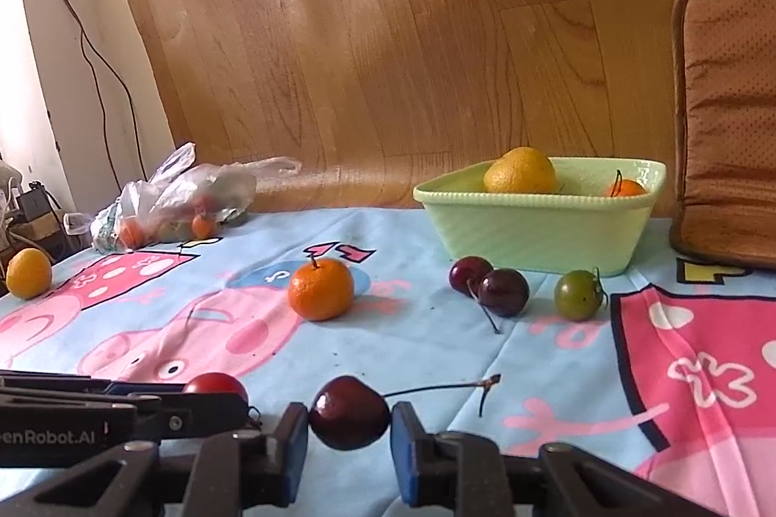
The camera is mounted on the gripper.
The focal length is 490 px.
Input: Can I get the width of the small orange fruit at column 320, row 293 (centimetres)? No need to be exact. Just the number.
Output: 4
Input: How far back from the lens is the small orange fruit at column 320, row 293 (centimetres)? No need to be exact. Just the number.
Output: 29
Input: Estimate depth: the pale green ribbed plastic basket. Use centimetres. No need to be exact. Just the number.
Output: 27
